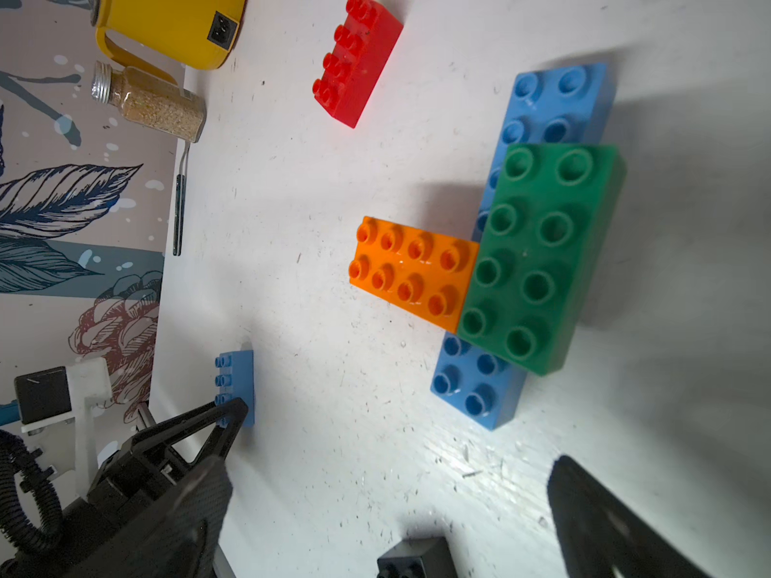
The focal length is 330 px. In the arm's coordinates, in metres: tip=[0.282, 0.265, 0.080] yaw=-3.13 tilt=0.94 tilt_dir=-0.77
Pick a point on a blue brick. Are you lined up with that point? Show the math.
Blue brick: pixel (476, 380)
Going straight down, the gripper lands at: (499, 428)
Gap right in the picture ≈ 0.002 m
Gap up in the picture ≈ 0.021 m
Picture right, in the arm's axes = (cos(yaw), sin(yaw)) = (cos(-3.13), sin(-3.13)) = (-1.000, -0.012)
Picture up, in the arm's axes = (-sin(yaw), cos(yaw)) = (0.012, -1.000)
Move = gap right * picture right + gap up * picture up = 0.002 * (-1.000, -0.012) + 0.021 * (0.012, -1.000) = (-0.002, -0.021) m
New position = tip + move = (0.282, 0.265) + (-0.002, -0.021) = (0.280, 0.244) m
Length of the move = sqrt((-0.002)^2 + (-0.021)^2) = 0.021 m
Lined up (within 0.02 m)? 0.021 >= 0.02, so no
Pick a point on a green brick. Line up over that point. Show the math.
Green brick: pixel (560, 184)
Going straight down, the gripper lands at: (499, 428)
Gap right in the picture ≈ 0.043 m
Gap up in the picture ≈ 0.079 m
Picture right, in the arm's axes = (cos(yaw), sin(yaw)) = (cos(-3.13), sin(-3.13)) = (-1.000, -0.012)
Picture up, in the arm's axes = (-sin(yaw), cos(yaw)) = (0.012, -1.000)
Move = gap right * picture right + gap up * picture up = 0.043 * (-1.000, -0.012) + 0.079 * (0.012, -1.000) = (-0.042, -0.080) m
New position = tip + move = (0.282, 0.265) + (-0.042, -0.080) = (0.240, 0.185) m
Length of the move = sqrt((-0.042)^2 + (-0.080)^2) = 0.090 m
Lined up before moving (within 0.02 m)? 0.090 >= 0.02, so no
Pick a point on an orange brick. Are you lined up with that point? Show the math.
Orange brick: pixel (411, 265)
Going straight down, the gripper lands at: (499, 428)
Gap right in the picture ≈ -0.015 m
Gap up in the picture ≈ 0.064 m
Picture right, in the arm's axes = (cos(yaw), sin(yaw)) = (cos(-3.13), sin(-3.13)) = (-1.000, -0.012)
Picture up, in the arm's axes = (-sin(yaw), cos(yaw)) = (0.012, -1.000)
Move = gap right * picture right + gap up * picture up = -0.015 * (-1.000, -0.012) + 0.064 * (0.012, -1.000) = (0.016, -0.064) m
New position = tip + move = (0.282, 0.265) + (0.016, -0.064) = (0.298, 0.201) m
Length of the move = sqrt(0.016^2 + (-0.064)^2) = 0.066 m
Lined up (within 0.02 m)? 0.066 >= 0.02, so no
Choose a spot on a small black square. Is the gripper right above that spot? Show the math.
Small black square: pixel (43, 394)
Going straight down, the gripper lands at: (499, 428)
Gap right in the picture ≈ -0.259 m
Gap up in the picture ≈ -0.002 m
Picture right, in the arm's axes = (cos(yaw), sin(yaw)) = (cos(-3.13), sin(-3.13)) = (-1.000, -0.012)
Picture up, in the arm's axes = (-sin(yaw), cos(yaw)) = (0.012, -1.000)
Move = gap right * picture right + gap up * picture up = -0.259 * (-1.000, -0.012) + (-0.002) * (0.012, -1.000) = (0.259, 0.005) m
New position = tip + move = (0.282, 0.265) + (0.259, 0.005) = (0.541, 0.270) m
Length of the move = sqrt(0.259^2 + 0.005^2) = 0.259 m
Lined up (within 0.02 m)? 0.259 >= 0.02, so no
